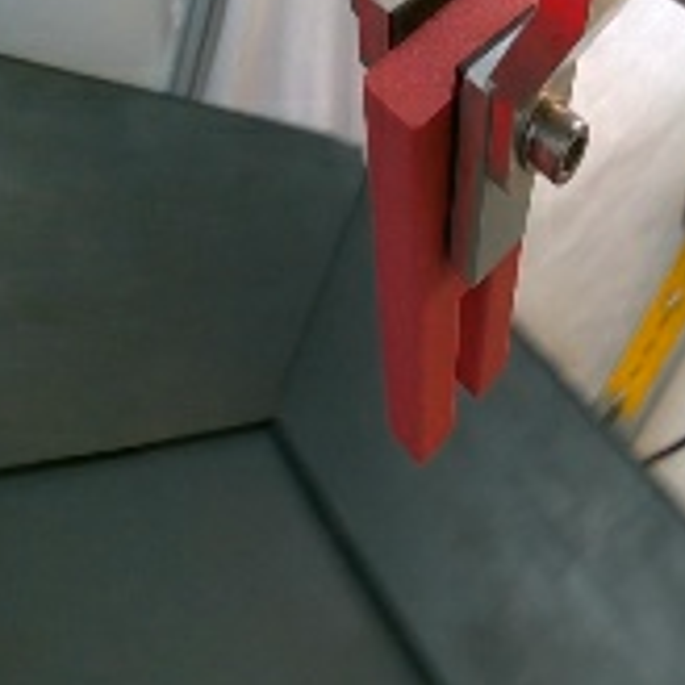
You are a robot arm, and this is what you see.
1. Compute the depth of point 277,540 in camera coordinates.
roughly 20.1in
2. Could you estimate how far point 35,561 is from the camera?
roughly 16.5in
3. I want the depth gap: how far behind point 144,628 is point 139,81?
roughly 26.3in
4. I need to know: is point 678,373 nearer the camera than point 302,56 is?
yes
